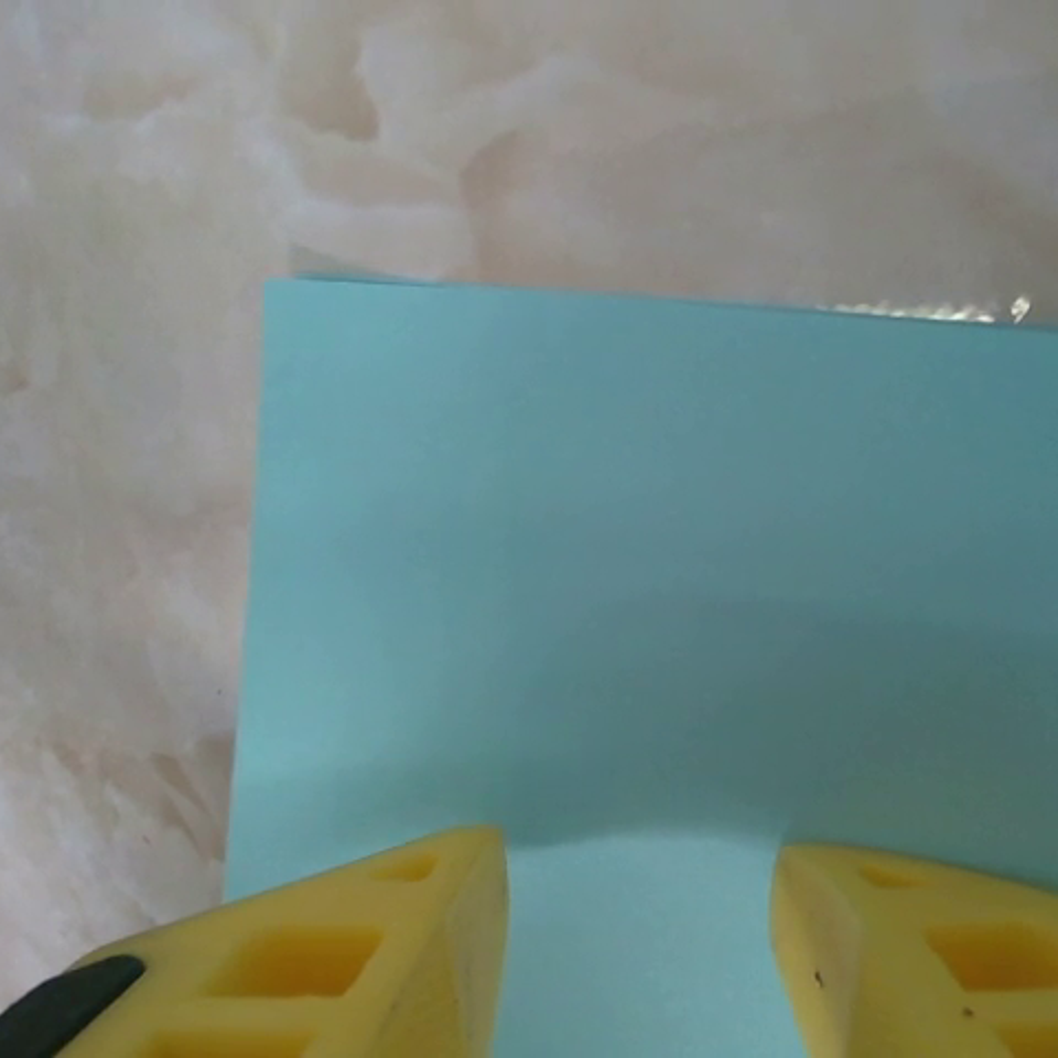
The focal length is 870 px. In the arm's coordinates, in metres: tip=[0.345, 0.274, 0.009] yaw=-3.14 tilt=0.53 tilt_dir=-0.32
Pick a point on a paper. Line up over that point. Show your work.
Paper: at (741, 574)
Where the gripper would land: (676, 845)
Gap right in the image: about 0.007 m
Gap up in the image: about 0.033 m
Image right, in the arm's axes = (cos(yaw), sin(yaw)) = (cos(-3.14), sin(-3.14)) = (-1.000, -0.002)
Image up, in the arm's axes = (-sin(yaw), cos(yaw)) = (0.002, -1.000)
Move = gap right * image right + gap up * image up = 0.007 * (-1.000, -0.002) + 0.033 * (0.002, -1.000) = (-0.007, -0.033) m
Goal = tip + move = (0.345, 0.274) + (-0.007, -0.033) = (0.338, 0.241) m
Length of the move = sqrt((-0.007)^2 + (-0.033)^2) = 0.034 m
Lined up already (within 0.02 m)? 0.034 >= 0.02, so no
